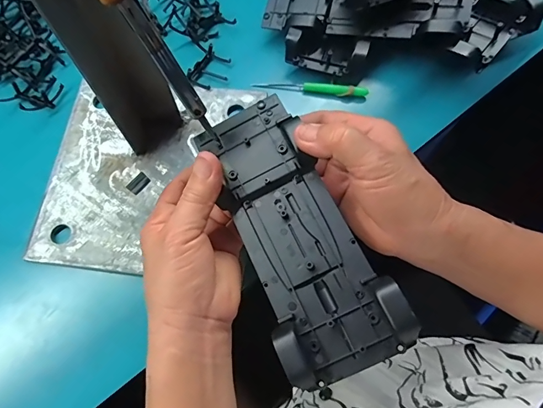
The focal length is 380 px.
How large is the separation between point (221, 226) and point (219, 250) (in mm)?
21

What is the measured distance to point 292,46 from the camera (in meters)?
0.38

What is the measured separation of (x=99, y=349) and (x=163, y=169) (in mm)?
167

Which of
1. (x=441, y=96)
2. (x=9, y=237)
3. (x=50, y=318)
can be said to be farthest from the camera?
(x=441, y=96)

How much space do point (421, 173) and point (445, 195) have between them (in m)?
0.02

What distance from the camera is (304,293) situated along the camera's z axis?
0.25 meters

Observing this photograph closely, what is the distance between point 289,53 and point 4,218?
1.067 feet

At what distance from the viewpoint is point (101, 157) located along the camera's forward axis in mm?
365

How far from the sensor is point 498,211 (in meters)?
1.06

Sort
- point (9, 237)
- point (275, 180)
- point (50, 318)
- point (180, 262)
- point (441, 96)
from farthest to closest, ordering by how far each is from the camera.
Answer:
point (441, 96) → point (9, 237) → point (50, 318) → point (275, 180) → point (180, 262)

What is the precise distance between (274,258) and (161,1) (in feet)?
1.13

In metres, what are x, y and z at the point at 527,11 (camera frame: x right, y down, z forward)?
(0.243, -0.183, 0.381)

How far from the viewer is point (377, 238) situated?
0.27m

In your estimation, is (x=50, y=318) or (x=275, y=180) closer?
(x=275, y=180)

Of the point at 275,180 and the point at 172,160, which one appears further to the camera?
the point at 172,160

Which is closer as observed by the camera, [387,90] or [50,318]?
[50,318]

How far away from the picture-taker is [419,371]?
0.34m

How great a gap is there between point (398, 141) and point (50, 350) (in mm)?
318

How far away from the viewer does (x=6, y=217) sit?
361mm

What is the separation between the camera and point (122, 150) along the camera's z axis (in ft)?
1.21

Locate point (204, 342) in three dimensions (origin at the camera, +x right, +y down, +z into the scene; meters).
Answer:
(-0.044, 0.090, 0.245)

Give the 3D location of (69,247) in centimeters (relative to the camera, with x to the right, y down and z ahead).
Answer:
(-18.1, 3.9, 33.4)

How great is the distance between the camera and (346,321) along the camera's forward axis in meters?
0.24
